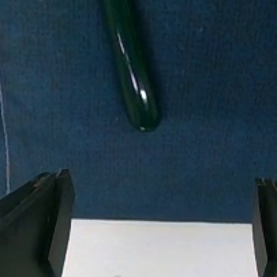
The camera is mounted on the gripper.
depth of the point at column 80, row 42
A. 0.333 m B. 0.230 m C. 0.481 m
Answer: B. 0.230 m
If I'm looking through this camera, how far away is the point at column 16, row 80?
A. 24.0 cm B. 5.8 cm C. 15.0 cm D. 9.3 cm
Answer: A. 24.0 cm
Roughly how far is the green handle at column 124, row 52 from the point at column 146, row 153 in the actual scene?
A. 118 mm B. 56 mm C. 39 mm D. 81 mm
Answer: B. 56 mm
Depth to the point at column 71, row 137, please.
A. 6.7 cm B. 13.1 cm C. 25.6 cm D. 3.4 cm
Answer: C. 25.6 cm
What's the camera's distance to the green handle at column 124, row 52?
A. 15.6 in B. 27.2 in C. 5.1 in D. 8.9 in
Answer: D. 8.9 in
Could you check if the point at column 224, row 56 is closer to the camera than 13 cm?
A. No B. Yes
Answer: A. No
